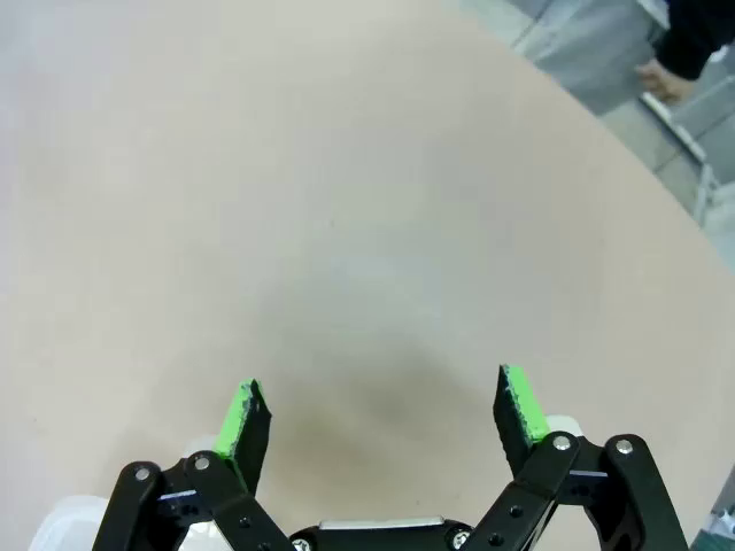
depth of point (262, 312)
(Unit: cm)
Roughly 24.1 cm.

Which is nearer to the camera, would you say: point (41, 245) or point (450, 74)?
Looks like point (41, 245).

What is the depth value of point (446, 74)? (Unit: cm)
Point (446, 74) sits about 27.6 cm away.

Please tell me the depth of point (84, 123) as seen from the camera. (Unit: cm)
Its depth is about 23.6 cm.

I need the actual distance from point (41, 245) to point (450, 74), not the on-screen one. (Unit: cm)
It's about 31.6 cm.

What depth does the camera see point (539, 243) at? (Unit: cm)
27.0 cm, roughly.

